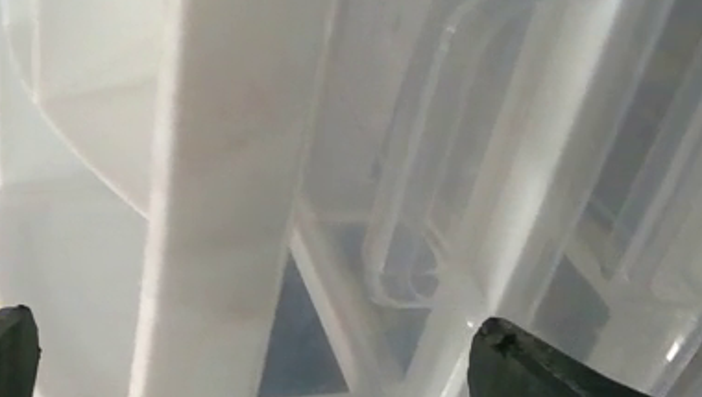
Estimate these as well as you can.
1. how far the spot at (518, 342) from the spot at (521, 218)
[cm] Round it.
6
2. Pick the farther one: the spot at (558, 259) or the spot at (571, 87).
spot at (558, 259)
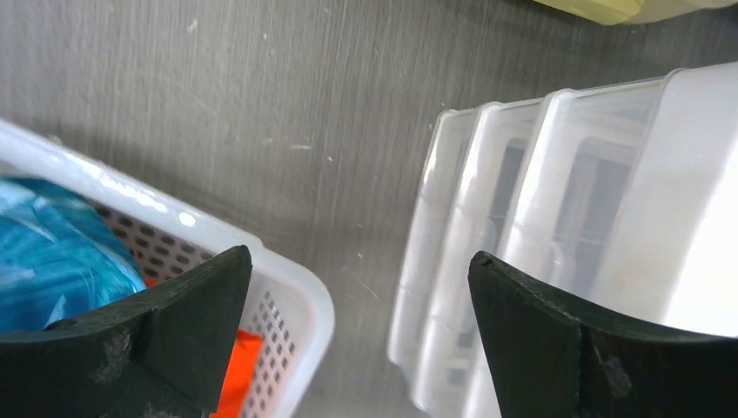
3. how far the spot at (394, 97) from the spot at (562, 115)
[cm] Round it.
15
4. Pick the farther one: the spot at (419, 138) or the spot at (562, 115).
spot at (419, 138)
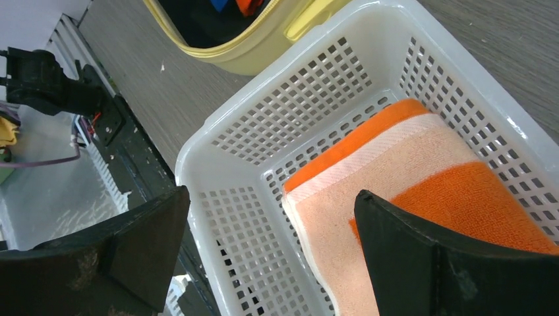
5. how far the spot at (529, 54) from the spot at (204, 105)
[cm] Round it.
38
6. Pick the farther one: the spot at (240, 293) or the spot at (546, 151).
spot at (240, 293)
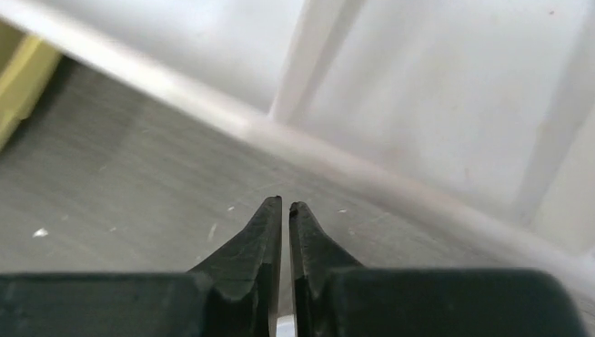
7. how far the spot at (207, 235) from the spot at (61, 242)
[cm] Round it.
13
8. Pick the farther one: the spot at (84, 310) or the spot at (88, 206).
spot at (88, 206)
